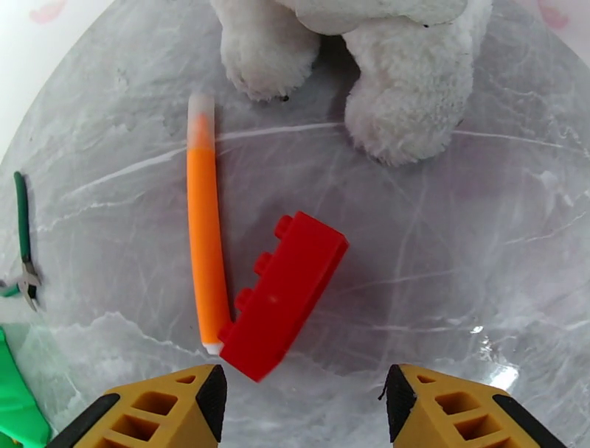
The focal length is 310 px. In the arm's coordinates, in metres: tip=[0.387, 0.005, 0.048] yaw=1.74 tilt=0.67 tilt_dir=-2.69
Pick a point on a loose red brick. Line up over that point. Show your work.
Loose red brick: at (284, 295)
Where the gripper would land: (328, 351)
Error right in the picture: about -0.012 m
Error up in the picture: about 0.027 m
Picture right, in the arm's axes = (cos(yaw), sin(yaw)) = (cos(1.74), sin(1.74)) = (-0.168, 0.986)
Picture up, in the arm's axes = (-sin(yaw), cos(yaw)) = (-0.986, -0.168)
Move = error right * picture right + error up * picture up = -0.012 * (-0.168, 0.986) + 0.027 * (-0.986, -0.168) = (-0.025, -0.016) m
Target = tip + move = (0.387, 0.005) + (-0.025, -0.016) = (0.362, -0.011) m
Length of the move = sqrt((-0.025)^2 + (-0.016)^2) = 0.030 m
Lined up before the move (within 0.02 m)? 0.030 >= 0.02, so no
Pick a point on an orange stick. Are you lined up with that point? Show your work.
Orange stick: at (205, 244)
Where the gripper would land: (328, 351)
Error right in the picture: about -0.055 m
Error up in the picture: about 0.049 m
Picture right, in the arm's axes = (cos(yaw), sin(yaw)) = (cos(1.74), sin(1.74)) = (-0.168, 0.986)
Picture up, in the arm's axes = (-sin(yaw), cos(yaw)) = (-0.986, -0.168)
Move = error right * picture right + error up * picture up = -0.055 * (-0.168, 0.986) + 0.049 * (-0.986, -0.168) = (-0.039, -0.062) m
Target = tip + move = (0.387, 0.005) + (-0.039, -0.062) = (0.348, -0.057) m
Length of the move = sqrt((-0.039)^2 + (-0.062)^2) = 0.073 m
Lined up (within 0.02 m)? 0.073 >= 0.02, so no
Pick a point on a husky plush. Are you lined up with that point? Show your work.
Husky plush: at (383, 74)
Where the gripper would land: (328, 351)
Error right in the picture: about 0.028 m
Error up in the picture: about 0.102 m
Picture right, in the arm's axes = (cos(yaw), sin(yaw)) = (cos(1.74), sin(1.74)) = (-0.168, 0.986)
Picture up, in the arm's axes = (-sin(yaw), cos(yaw)) = (-0.986, -0.168)
Move = error right * picture right + error up * picture up = 0.028 * (-0.168, 0.986) + 0.102 * (-0.986, -0.168) = (-0.105, 0.010) m
Target = tip + move = (0.387, 0.005) + (-0.105, 0.010) = (0.282, 0.015) m
Length of the move = sqrt((-0.105)^2 + 0.010^2) = 0.105 m
Lined up (within 0.02 m)? 0.105 >= 0.02, so no
